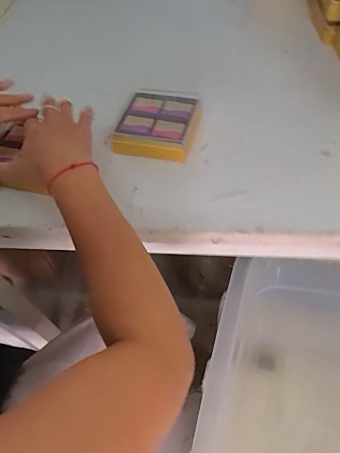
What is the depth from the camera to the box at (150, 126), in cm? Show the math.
Opposite edges: (119, 120), (197, 131)
True size across the line of sight ~ 10.7 cm
Size in pixels = sqrt((197 - 119)**2 + (131 - 120)**2) = 79 px
Focal length ~ 360 px
Depth = focal length * true size / size in pixels = 360 * 10.7 / 79 = 48.8 cm
